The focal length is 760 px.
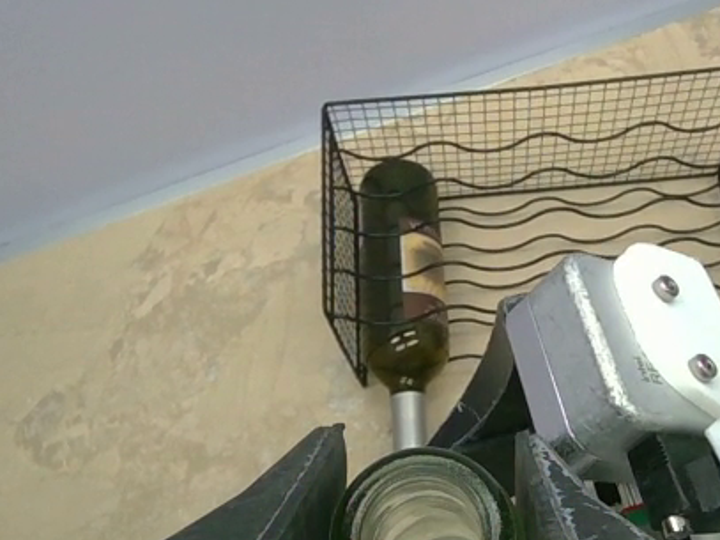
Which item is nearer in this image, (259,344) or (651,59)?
(259,344)

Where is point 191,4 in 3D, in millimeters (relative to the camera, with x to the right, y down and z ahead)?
(-141, -227, 695)

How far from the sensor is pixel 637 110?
79.0cm

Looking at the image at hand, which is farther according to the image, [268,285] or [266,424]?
[268,285]

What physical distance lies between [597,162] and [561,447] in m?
0.662

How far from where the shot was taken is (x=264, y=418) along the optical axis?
680 millimetres

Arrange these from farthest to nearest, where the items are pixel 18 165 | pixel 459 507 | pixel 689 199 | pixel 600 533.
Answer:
pixel 18 165 → pixel 689 199 → pixel 459 507 → pixel 600 533

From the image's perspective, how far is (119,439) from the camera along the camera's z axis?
0.693m

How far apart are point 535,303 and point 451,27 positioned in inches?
27.09

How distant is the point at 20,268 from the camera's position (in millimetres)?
809

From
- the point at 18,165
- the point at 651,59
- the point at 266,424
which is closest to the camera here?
the point at 266,424

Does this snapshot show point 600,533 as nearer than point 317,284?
Yes

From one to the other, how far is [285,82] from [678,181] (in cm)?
40.7

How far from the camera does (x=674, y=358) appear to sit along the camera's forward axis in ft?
0.464

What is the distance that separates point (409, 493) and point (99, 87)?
684mm

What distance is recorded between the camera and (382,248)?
2.166 ft

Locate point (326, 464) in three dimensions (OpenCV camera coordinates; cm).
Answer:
(-0.5, 3.1, 12.2)

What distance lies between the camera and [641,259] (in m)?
0.157

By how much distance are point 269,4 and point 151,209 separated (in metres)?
0.245

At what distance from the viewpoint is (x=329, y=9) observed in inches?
29.13

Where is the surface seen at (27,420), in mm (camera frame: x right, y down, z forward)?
(-293, 136, 719)

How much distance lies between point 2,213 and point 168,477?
13.07 inches

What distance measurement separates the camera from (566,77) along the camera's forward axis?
829 millimetres
